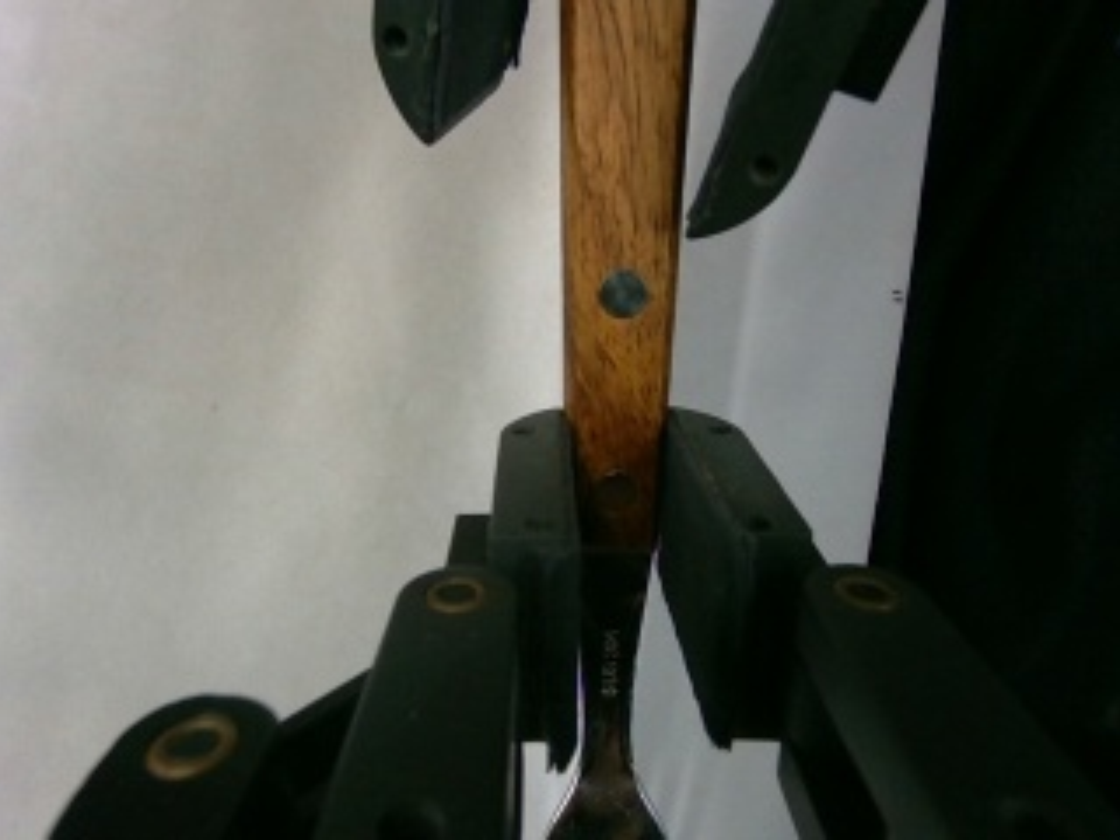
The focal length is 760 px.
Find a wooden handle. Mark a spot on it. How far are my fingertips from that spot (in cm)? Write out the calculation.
Where the fingertips would meet: at (617, 471), depth ≈ 11.4 cm
Wooden handle: at (628, 36), depth ≈ 7.6 cm
Ahead = object depth − fingertip depth = 7.6 − 11.4 = -3.8 cm
Right of the fingertips ≈ -0.2 cm
Down from the fingertips ≈ -4.6 cm
Straight-line distance = √(ahead² + right² + down²) = √((-3.8)² + (-0.2)² + (-4.6)²) = 6.0 cm
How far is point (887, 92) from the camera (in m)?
0.167
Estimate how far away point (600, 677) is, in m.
0.092
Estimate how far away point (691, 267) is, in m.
0.165
